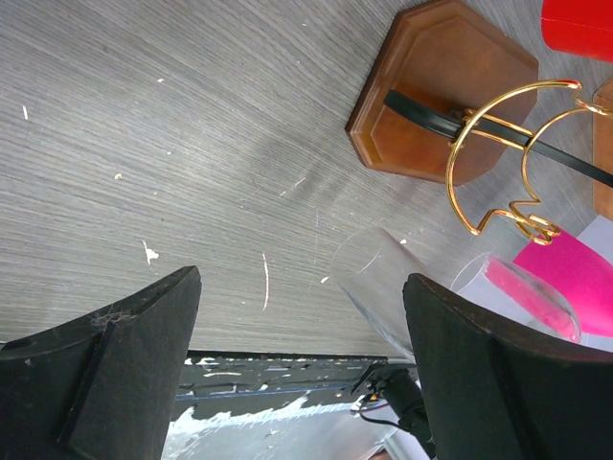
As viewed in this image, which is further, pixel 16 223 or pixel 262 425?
pixel 262 425

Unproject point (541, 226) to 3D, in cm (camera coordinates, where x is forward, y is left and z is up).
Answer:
(28.9, -18.3, 0.4)

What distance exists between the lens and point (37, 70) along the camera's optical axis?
7.19 inches

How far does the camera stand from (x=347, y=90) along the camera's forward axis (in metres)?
0.277

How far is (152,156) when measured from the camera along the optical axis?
0.774 ft

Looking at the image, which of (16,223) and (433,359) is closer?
(433,359)

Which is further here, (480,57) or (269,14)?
(480,57)

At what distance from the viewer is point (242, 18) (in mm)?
213

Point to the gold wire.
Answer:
[484, 163]

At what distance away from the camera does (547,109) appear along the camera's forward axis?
0.423 m

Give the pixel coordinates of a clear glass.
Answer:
(388,283)

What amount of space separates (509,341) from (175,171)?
0.224 m

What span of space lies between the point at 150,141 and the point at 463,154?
0.942ft

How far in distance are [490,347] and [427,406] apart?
0.050 metres

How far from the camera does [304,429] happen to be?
632mm

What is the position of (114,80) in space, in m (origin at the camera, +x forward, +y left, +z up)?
(0.201, 0.104, 0.082)

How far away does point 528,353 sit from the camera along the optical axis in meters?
0.069

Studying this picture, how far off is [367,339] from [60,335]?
511 mm

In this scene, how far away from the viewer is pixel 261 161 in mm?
277
